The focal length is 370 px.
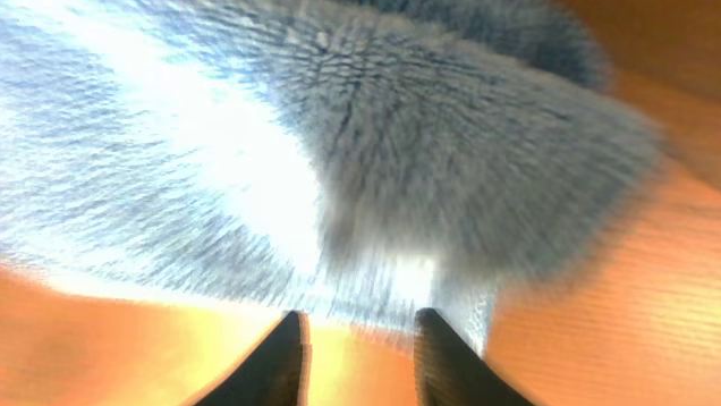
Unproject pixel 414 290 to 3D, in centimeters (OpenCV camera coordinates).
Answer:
(1.7, 2.7, 11.5)

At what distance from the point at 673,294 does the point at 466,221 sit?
0.284ft

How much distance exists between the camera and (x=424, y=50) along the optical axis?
0.281 feet

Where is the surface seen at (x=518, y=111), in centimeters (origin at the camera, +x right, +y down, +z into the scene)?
(3.9, -2.3, 9.2)

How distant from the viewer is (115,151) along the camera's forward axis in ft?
0.332

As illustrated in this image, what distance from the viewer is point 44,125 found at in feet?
0.322

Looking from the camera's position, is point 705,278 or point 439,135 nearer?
point 439,135

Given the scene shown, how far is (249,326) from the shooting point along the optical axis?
0.500 feet

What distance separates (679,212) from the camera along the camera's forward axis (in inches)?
4.38

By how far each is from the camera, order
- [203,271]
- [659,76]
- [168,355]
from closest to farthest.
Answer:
[659,76]
[203,271]
[168,355]

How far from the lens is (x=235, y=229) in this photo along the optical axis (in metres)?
0.110

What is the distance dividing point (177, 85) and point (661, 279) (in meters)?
0.163

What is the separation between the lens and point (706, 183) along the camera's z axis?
10.6 centimetres

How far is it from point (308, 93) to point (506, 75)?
48 millimetres

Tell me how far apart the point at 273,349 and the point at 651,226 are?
0.118 meters

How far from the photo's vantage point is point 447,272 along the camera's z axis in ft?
0.367

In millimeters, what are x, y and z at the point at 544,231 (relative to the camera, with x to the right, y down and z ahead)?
(54, 8, 108)

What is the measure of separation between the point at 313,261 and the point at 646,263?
4.33 inches

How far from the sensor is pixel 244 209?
0.352ft

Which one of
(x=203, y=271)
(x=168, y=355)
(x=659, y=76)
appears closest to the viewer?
(x=659, y=76)

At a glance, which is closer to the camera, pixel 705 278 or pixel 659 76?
pixel 659 76
